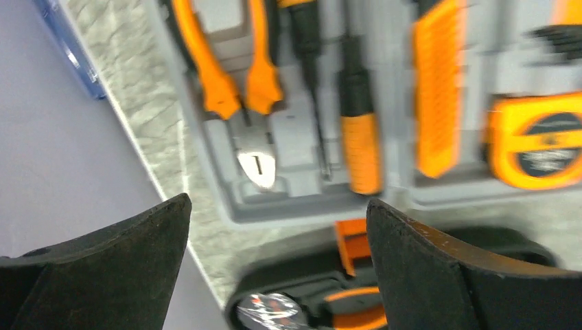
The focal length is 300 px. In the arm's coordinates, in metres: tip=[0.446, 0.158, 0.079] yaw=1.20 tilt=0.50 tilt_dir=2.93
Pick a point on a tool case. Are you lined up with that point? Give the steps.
Tool case: at (306, 201)
Where the gripper would land: (288, 162)
Gap right in the picture ≈ 0.013 m
Gap up in the picture ≈ -0.037 m
Picture right, in the arm's axes = (cos(yaw), sin(yaw)) = (cos(1.20), sin(1.20)) = (0.362, 0.932)
Picture up, in the arm's axes = (-sin(yaw), cos(yaw)) = (-0.932, 0.362)
Move = gap right × picture right + gap up × picture up = 0.013 × (0.362, 0.932) + (-0.037) × (-0.932, 0.362) = (0.039, -0.001) m
New position = tip + move = (0.446, 0.158) + (0.039, -0.001) = (0.485, 0.157) m
Length of the move = √(0.039² + (-0.001)²) = 0.039 m
Lined up (within 0.02 m)? 0.039 ≥ 0.02, so no
